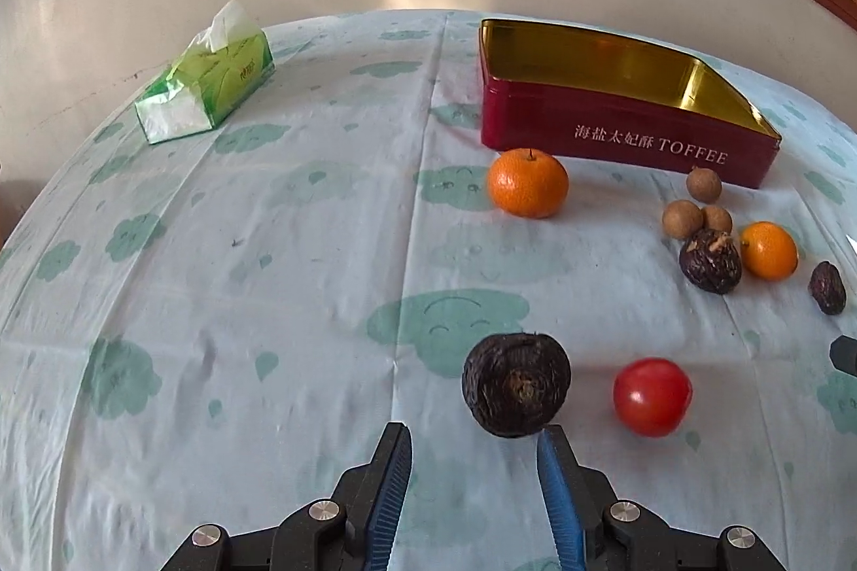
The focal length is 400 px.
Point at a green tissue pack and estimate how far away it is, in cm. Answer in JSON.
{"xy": [208, 78], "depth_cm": 24.2}
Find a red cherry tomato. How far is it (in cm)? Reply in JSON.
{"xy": [651, 396], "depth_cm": 13.3}
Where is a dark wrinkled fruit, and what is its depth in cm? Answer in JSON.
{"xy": [515, 385], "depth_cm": 13.4}
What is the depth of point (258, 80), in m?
0.31
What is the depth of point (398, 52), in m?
0.35
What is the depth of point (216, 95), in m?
0.25
